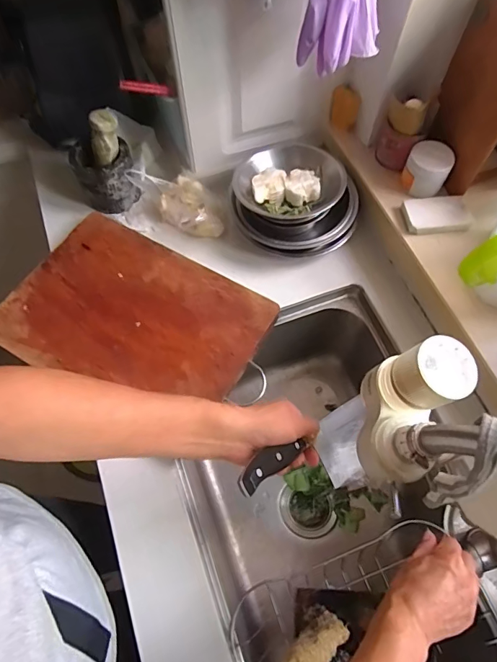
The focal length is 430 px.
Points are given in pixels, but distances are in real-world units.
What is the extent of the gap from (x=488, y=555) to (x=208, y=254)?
602 millimetres

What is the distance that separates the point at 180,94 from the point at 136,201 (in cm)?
20.2

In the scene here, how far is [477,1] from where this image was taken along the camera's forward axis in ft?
1.892

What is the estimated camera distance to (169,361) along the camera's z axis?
0.635 m

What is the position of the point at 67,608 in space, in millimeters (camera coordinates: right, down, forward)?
(-180, 277, 420)

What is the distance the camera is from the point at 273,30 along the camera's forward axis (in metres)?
0.613

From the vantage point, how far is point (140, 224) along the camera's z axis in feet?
2.532

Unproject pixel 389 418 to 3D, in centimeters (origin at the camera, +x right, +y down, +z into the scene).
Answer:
(13.1, 8.1, 39.2)

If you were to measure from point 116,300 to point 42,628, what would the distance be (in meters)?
0.459

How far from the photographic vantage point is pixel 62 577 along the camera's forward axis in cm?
45.0

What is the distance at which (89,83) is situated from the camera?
843 mm

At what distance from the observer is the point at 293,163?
2.452 ft

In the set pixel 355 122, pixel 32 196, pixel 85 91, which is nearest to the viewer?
pixel 355 122

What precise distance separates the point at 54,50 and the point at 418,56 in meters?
0.629

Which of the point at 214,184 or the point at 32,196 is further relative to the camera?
the point at 32,196

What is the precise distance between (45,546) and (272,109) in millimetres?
714

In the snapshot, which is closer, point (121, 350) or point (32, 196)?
point (121, 350)

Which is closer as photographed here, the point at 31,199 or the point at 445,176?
the point at 445,176

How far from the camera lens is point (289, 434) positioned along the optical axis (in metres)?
0.437

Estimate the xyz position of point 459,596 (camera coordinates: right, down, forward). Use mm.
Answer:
(211, 265, 417)

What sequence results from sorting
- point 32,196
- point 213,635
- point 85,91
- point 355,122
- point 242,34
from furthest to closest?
point 32,196 > point 85,91 > point 355,122 > point 242,34 > point 213,635

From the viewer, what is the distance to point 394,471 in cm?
37.8

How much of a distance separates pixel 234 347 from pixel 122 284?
0.703ft
